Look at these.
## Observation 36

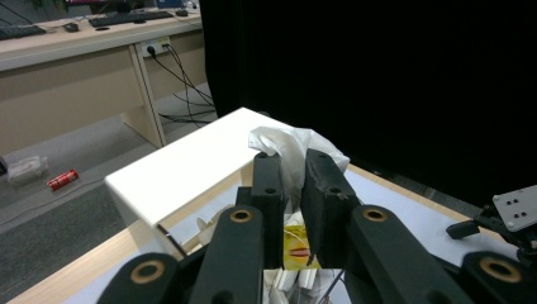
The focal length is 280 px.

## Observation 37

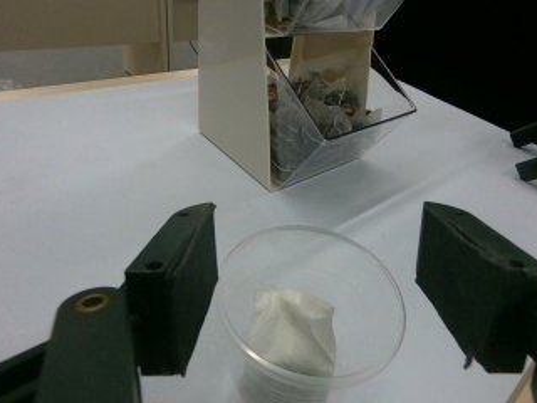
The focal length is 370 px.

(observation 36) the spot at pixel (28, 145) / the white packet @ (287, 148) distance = 5.4 feet.
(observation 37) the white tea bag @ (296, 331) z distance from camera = 0.5 feet.
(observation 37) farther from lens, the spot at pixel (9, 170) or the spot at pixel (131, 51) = The spot at pixel (131, 51).
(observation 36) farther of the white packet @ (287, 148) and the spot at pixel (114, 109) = The spot at pixel (114, 109).
